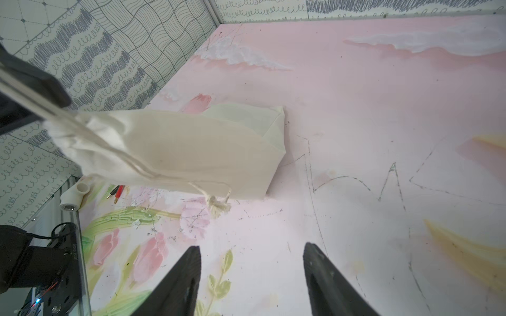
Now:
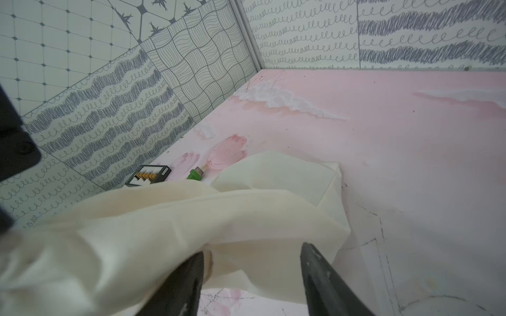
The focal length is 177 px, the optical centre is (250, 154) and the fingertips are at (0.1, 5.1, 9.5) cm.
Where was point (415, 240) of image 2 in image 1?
[328, 150]
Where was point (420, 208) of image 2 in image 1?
[334, 129]
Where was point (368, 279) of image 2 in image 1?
[297, 179]
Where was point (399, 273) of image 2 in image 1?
[316, 171]
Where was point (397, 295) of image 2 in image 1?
[313, 184]
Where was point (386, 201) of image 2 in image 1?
[314, 129]
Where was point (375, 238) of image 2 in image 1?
[304, 154]
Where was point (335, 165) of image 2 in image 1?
[280, 107]
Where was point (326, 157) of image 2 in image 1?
[275, 103]
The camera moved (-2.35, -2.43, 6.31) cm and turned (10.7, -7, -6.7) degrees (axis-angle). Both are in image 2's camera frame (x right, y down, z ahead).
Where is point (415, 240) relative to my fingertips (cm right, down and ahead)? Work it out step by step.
Match in image 1: (328, 150)
Lens distortion: small
With the camera's turn undone = (328, 150) rotated by (-10.7, 7, 6.7) degrees = (355, 195)
Disparity in x = 355 - 415 = -60 px
Pixels from centre = 355 - 250 = 105 px
Depth = (focal length * move right - pixels from centre * move ahead) / disparity = (177 * (-2.35) - 105 * 6.31) / (-60) = (-415.95 - 662.55) / (-60) = -1078.5 / (-60) = 18.0 cm
Right of the camera ~ 16.8 cm
Down from the camera ~ 8.3 cm
Offset = (right, down, depth) - fingertips = (16.8, 8.3, 18.0) - (0.1, 5.1, 9.5) = (16.7, 3.2, 8.5) cm
Would the fingertips close on that exact spot? no
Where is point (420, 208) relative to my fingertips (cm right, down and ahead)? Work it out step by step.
Match in image 1: (334, 129)
Lens distortion: small
With the camera's turn undone = (334, 129) rotated by (-10.7, 7, 6.7) degrees = (362, 174)
Disparity in x = 362 - 420 = -58 px
Pixels from centre = 362 - 250 = 112 px
Depth = (focal length * move right - pixels from centre * move ahead) / disparity = (177 * (-2.35) - 112 * 6.31) / (-58) = (-415.95 - 706.72) / (-58) = -1122.67 / (-58) = 19.4 cm
Right of the camera ~ 18.6 cm
Down from the camera ~ 5.5 cm
Offset = (right, down, depth) - fingertips = (18.6, 5.5, 19.4) - (0.1, 5.1, 9.5) = (18.5, 0.4, 9.9) cm
Would the fingertips close on that exact spot? no
